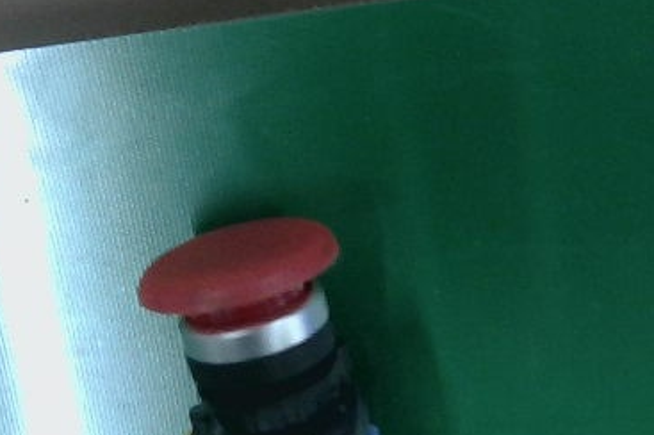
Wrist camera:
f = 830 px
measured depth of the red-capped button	14.7 centimeters
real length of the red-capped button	3.8 centimeters
